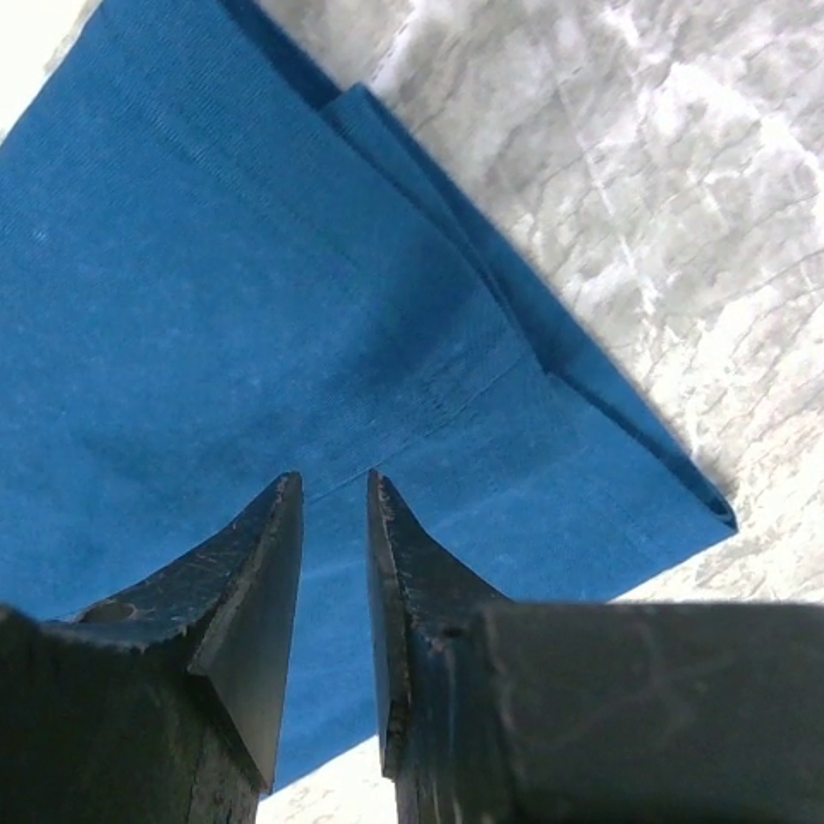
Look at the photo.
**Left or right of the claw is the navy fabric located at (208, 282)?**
left

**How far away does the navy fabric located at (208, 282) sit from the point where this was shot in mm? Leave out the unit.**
163

